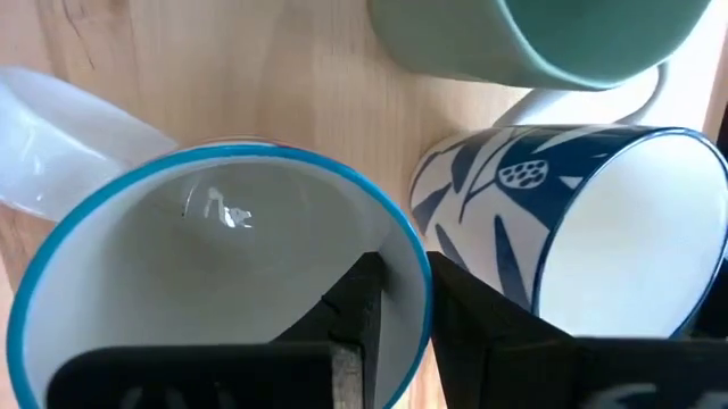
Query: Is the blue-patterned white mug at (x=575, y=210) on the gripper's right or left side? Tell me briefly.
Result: Relative to the gripper, the blue-patterned white mug at (x=575, y=210) is on the right.
